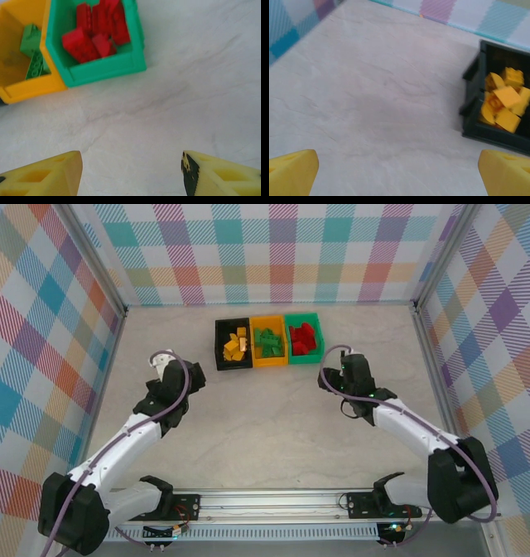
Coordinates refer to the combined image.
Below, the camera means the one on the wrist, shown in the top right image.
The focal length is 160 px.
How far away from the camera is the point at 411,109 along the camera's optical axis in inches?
11.76

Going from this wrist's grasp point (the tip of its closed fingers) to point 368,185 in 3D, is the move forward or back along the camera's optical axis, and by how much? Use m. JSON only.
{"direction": "forward", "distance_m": 0.135}

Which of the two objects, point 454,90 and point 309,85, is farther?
point 454,90

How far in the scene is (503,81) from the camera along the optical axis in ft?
1.040

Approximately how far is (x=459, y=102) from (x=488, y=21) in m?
0.273

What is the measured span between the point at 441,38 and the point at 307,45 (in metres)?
0.324

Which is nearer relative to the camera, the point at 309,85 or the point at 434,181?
the point at 434,181

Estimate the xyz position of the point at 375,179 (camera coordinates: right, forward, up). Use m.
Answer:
(-0.032, 0.233, -0.118)

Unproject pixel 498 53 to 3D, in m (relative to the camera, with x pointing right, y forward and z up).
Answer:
(0.194, 0.304, 0.087)

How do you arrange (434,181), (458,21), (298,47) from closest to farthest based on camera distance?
(434,181) → (298,47) → (458,21)

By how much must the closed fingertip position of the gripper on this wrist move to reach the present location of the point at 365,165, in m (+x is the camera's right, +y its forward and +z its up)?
(-0.048, 0.148, -0.067)

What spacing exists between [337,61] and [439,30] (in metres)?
0.279

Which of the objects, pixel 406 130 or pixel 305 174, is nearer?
pixel 305 174

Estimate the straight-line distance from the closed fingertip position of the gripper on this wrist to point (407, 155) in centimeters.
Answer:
17.2

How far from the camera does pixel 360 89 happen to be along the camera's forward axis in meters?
0.311

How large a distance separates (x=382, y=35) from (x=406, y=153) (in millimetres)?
288

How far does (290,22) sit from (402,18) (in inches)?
11.16

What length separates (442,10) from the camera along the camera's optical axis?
0.450 m

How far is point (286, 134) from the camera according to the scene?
25.4cm

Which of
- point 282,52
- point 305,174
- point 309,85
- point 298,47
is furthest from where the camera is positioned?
point 282,52

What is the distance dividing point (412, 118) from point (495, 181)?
8.38 inches

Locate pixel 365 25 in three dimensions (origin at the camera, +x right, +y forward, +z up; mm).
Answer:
(-81, 413, 189)

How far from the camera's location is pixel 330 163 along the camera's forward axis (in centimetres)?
23.8

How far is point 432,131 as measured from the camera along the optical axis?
0.921 feet

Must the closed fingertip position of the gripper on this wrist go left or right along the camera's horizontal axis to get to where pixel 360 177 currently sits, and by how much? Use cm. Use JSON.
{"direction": "left", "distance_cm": 5.5}

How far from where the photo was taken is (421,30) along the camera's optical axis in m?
0.425

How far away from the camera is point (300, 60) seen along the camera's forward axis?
1.097 ft
